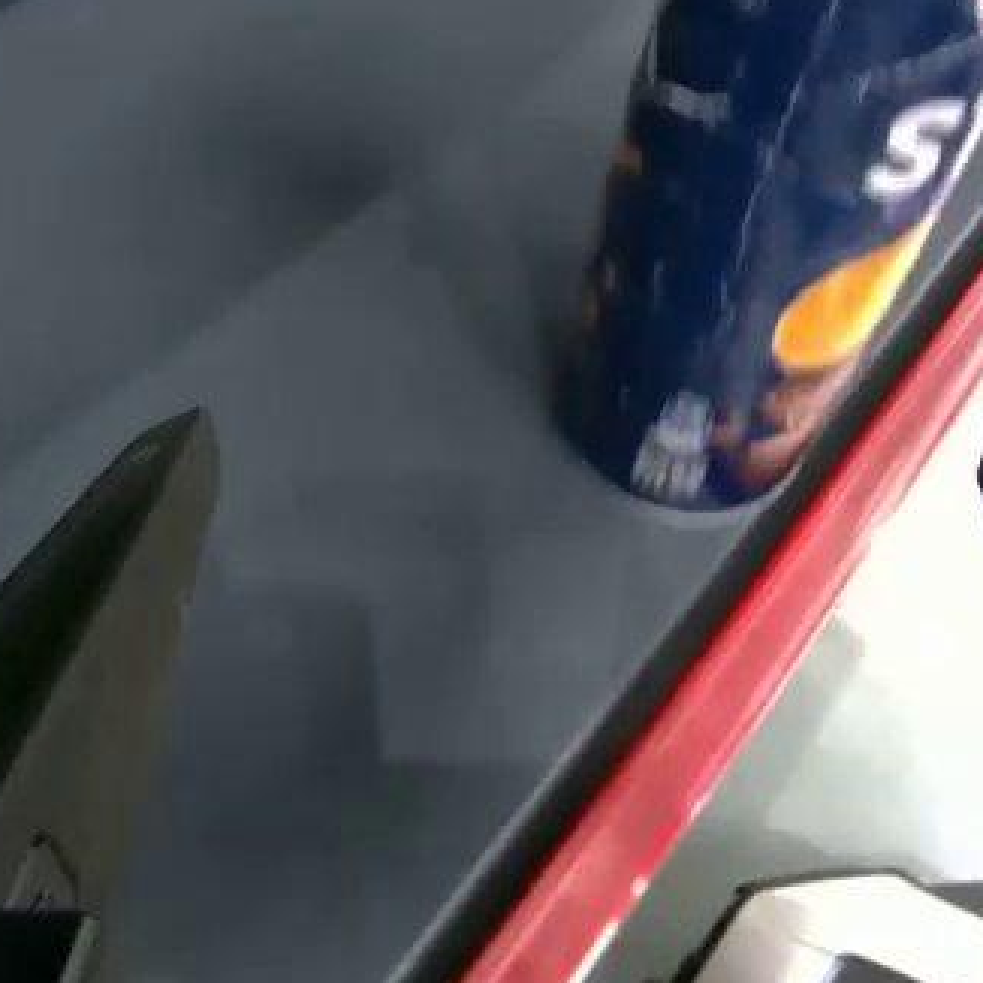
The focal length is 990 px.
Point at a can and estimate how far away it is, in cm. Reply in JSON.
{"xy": [830, 40], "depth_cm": 14.2}
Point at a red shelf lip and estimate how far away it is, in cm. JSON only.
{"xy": [589, 885], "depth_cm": 21.1}
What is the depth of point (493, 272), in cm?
27.6
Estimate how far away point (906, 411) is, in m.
0.266
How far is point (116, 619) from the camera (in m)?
0.092
